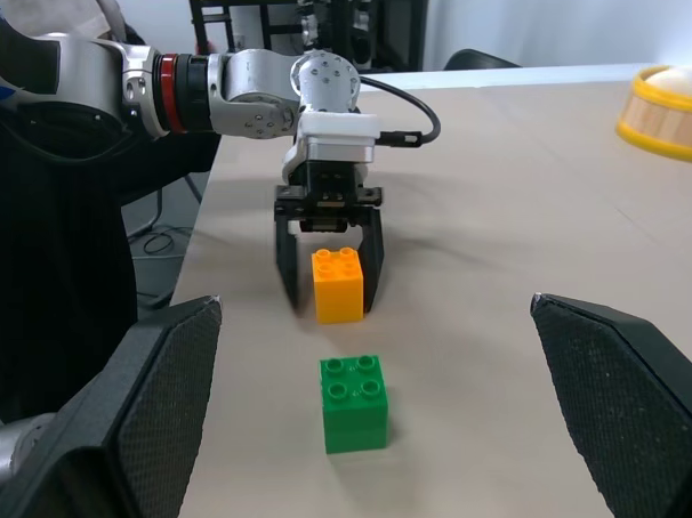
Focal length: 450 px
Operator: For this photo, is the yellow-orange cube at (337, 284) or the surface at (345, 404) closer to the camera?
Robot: surface at (345, 404)
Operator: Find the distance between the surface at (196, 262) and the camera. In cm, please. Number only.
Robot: 35.1
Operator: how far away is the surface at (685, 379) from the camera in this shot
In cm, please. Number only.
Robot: 6.6
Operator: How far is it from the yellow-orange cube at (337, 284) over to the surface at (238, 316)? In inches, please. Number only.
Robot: 3.0
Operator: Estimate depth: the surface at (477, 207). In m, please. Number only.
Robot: 0.415
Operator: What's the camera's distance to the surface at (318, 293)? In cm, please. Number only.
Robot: 27.5
